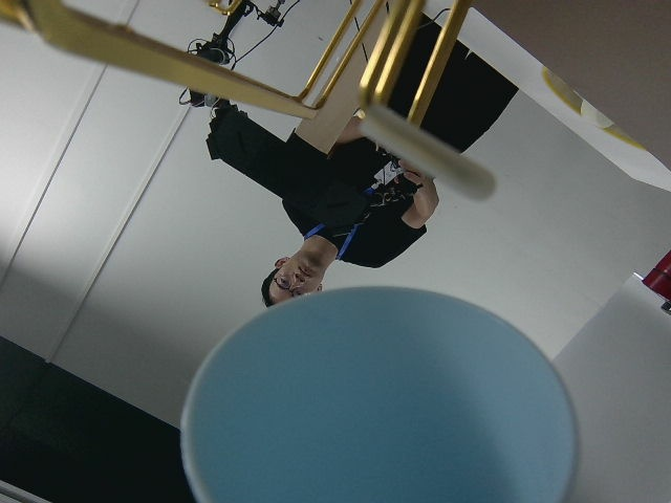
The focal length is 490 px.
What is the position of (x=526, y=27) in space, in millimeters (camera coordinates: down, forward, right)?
(-222, 476, 187)

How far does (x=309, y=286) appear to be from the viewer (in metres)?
1.695

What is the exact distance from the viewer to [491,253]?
2551 mm

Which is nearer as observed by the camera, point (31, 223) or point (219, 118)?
point (219, 118)

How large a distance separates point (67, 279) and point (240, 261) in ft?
3.060

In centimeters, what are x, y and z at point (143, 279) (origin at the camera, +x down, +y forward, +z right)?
(13.7, 259.3, -102.5)

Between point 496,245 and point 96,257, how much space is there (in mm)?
2091

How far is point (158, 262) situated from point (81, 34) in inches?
101.94

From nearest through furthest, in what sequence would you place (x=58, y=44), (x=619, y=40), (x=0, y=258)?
(x=58, y=44) → (x=619, y=40) → (x=0, y=258)

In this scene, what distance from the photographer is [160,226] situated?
8.205ft

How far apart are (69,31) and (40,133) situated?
2648 millimetres

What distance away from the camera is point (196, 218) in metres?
2.488

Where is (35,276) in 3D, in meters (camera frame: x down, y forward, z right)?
(0.120, 2.584, -1.599)

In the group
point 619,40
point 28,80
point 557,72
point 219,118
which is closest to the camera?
point 619,40

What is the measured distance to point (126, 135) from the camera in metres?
2.355

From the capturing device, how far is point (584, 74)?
19.37 inches

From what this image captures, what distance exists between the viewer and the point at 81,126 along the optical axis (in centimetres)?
233.6

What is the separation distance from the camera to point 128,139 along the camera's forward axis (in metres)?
2.363

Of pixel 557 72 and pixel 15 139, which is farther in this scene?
pixel 15 139

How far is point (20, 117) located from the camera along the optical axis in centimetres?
231.4

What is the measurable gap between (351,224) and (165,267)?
1.651m

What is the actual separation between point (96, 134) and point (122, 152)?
0.139m
